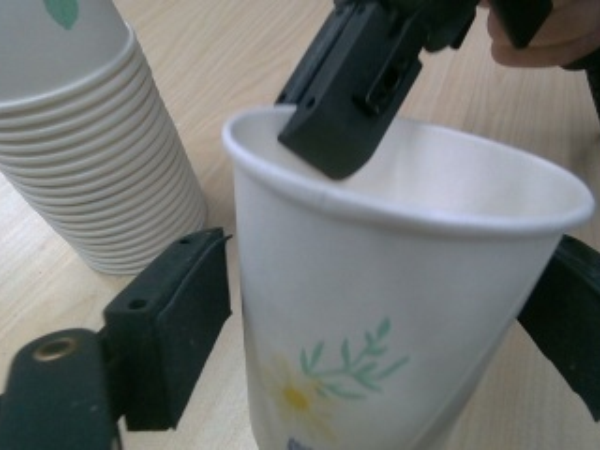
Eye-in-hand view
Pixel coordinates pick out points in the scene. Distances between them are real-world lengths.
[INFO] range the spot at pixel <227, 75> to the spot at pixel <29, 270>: 20 cm.
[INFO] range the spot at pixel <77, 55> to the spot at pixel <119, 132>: 3 cm.
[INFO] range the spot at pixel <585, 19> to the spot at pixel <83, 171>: 19 cm.
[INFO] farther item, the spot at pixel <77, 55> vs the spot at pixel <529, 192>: The spot at pixel <77, 55>.
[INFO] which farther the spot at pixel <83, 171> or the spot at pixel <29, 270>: The spot at pixel <29, 270>.
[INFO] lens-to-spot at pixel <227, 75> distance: 34 cm.
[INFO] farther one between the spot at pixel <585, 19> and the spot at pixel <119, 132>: The spot at pixel <119, 132>.
